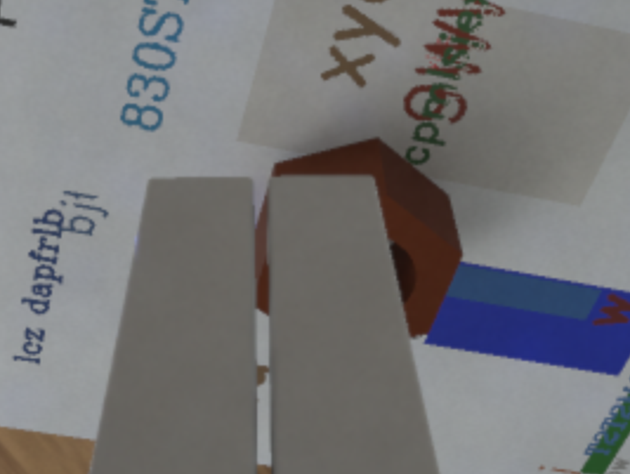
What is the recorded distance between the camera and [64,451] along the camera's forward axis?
216mm

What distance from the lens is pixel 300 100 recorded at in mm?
152

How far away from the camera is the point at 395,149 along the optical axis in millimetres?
158

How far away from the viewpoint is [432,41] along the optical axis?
0.147 meters
